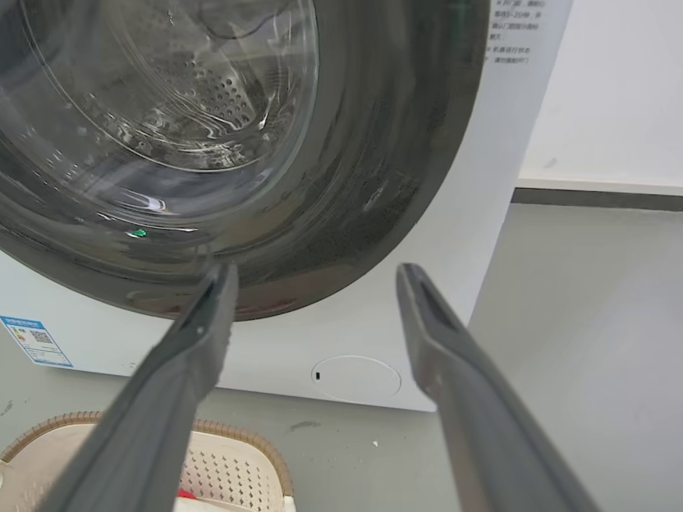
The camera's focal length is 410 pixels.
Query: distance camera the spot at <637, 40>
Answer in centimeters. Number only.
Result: 77.4
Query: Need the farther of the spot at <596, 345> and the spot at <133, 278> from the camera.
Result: spot at <596, 345>
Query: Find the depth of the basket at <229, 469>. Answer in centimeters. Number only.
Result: 42.9
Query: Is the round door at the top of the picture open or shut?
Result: Shut
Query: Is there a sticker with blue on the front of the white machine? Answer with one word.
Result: Yes
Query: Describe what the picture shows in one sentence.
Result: Two gray gripper fingers reach toward the front of a white washing machine with a dark round door, with a cream basket on the gray floor below.
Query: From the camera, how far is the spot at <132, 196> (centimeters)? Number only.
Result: 38.4
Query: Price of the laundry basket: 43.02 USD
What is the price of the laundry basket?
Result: 43.02 USD
